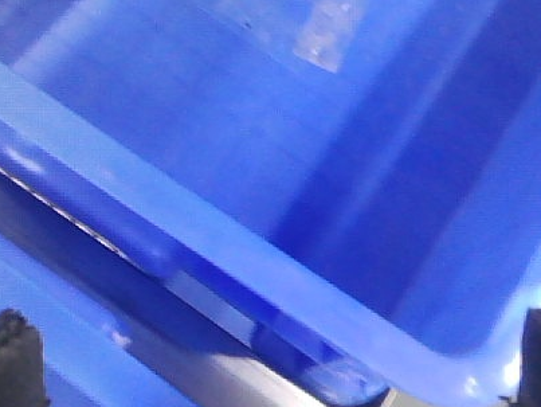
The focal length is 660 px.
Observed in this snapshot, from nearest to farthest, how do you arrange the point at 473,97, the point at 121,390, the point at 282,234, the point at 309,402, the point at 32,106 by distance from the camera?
the point at 121,390 → the point at 32,106 → the point at 309,402 → the point at 282,234 → the point at 473,97

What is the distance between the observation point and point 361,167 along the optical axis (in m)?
0.388

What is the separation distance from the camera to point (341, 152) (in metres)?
0.390

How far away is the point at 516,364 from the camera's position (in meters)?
0.197

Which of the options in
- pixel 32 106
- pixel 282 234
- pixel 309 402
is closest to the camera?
pixel 32 106

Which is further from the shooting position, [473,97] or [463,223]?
[473,97]

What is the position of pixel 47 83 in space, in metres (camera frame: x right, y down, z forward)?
(-0.127, -0.068, 0.380)

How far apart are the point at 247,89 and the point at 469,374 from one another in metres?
0.247

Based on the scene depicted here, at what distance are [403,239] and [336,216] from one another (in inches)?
1.57

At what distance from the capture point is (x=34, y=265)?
0.209 meters

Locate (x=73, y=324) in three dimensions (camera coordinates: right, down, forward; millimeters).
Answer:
(-56, 35, 190)

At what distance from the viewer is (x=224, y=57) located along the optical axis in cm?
40.4

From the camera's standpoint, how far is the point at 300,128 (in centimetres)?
39.3

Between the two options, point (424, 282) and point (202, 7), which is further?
point (202, 7)

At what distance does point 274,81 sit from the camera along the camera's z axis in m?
0.403

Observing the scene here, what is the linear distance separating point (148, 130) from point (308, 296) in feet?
0.695

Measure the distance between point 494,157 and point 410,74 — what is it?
7.3cm

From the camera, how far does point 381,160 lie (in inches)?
15.42

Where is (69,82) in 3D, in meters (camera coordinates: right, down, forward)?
(-0.115, -0.069, 0.382)

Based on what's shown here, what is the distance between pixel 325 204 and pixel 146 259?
0.560ft

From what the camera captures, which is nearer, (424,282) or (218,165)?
(424,282)

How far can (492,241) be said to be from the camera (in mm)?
273

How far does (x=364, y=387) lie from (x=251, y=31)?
9.00 inches
